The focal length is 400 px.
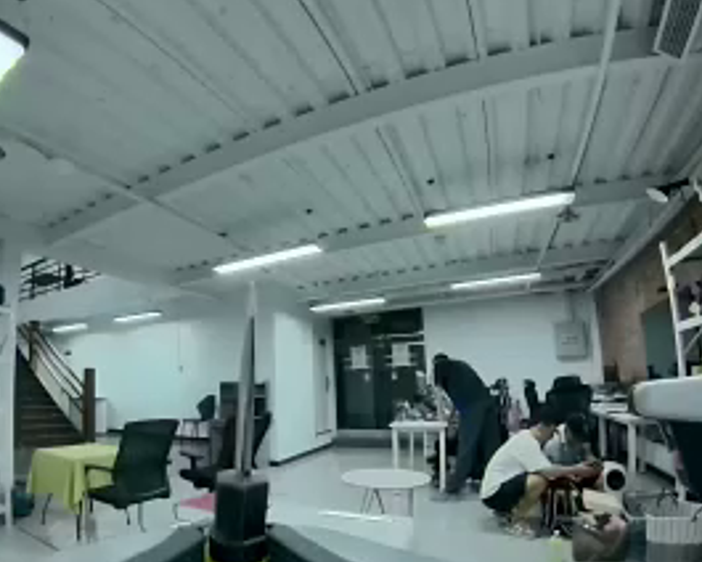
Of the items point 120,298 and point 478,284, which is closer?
point 120,298

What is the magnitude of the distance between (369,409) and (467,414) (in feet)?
8.086

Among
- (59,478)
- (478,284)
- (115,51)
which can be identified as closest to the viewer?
(115,51)

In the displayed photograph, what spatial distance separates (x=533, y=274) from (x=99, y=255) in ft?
18.877

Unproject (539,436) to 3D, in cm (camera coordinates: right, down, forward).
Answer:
(156.0, 118.7, 311.5)

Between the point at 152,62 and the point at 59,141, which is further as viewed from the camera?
the point at 59,141

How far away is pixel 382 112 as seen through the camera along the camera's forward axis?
2.451 meters

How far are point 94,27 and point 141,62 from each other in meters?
0.342

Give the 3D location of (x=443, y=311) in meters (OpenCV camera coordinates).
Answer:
(1.446, 0.458, 6.410)

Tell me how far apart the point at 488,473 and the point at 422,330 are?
10.913 ft

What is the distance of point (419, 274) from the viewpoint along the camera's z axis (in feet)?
20.354

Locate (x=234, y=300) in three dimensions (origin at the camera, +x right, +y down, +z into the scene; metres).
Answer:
(-1.775, 0.293, 5.987)

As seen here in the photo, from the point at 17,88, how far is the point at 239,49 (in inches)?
53.95

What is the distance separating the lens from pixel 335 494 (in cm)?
415.9

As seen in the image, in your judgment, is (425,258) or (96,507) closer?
(96,507)

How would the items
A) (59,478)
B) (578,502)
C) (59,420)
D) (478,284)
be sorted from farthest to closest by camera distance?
1. (478,284)
2. (59,420)
3. (578,502)
4. (59,478)

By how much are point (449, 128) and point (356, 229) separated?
1.897m

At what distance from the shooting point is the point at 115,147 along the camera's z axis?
8.400 ft

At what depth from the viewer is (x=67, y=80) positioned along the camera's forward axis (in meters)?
1.849

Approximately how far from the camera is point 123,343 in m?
5.021

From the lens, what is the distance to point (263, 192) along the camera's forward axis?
3617 millimetres

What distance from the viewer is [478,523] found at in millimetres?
3181

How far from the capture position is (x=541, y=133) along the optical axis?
10.189 ft
